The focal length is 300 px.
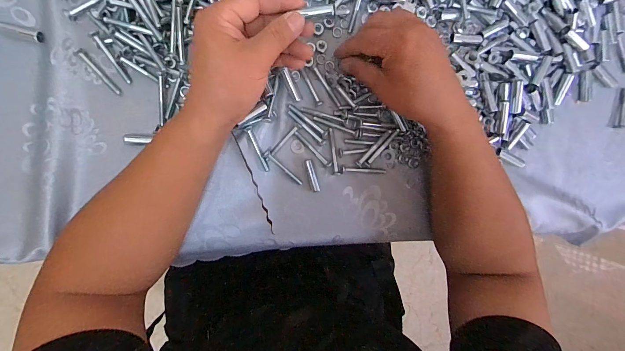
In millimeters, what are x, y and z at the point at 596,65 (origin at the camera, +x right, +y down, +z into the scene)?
(371, -143, 391)

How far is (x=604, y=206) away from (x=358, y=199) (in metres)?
0.351

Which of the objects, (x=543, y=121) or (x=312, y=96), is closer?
(x=312, y=96)

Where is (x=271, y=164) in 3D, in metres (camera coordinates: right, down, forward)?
(-0.048, -0.013, 0.348)

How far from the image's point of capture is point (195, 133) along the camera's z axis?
0.254m

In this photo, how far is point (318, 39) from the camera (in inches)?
13.53

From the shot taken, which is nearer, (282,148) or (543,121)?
(282,148)

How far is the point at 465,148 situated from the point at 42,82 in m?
0.436

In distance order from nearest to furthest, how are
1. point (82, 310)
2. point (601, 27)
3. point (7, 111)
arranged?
point (82, 310) → point (7, 111) → point (601, 27)

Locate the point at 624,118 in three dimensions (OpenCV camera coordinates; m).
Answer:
(0.426, -0.078, 0.409)

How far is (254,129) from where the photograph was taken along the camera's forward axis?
13.43 inches

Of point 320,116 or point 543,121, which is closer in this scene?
point 320,116

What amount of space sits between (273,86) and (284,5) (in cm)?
9.2

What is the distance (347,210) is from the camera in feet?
1.213

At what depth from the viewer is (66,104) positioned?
0.311 meters

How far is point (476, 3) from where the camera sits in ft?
1.187

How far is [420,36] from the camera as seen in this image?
278mm

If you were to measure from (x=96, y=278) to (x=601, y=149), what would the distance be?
2.039 feet

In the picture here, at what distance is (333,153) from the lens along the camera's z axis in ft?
1.168

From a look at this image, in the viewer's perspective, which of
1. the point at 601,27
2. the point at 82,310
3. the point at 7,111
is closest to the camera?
the point at 82,310

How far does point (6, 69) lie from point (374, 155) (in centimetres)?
39.9

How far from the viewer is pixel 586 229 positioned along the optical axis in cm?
41.8

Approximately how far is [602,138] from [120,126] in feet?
2.022
